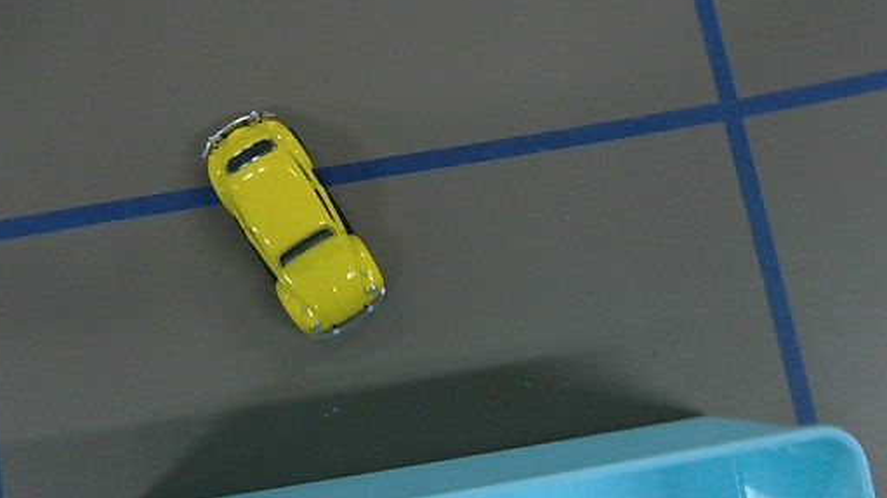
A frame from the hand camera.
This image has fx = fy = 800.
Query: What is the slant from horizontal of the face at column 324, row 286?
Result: Approximately 20°
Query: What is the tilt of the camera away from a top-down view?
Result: Approximately 5°
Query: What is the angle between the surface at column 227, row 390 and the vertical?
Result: Approximately 90°
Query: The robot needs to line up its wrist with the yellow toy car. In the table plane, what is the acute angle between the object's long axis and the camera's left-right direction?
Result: Approximately 59°
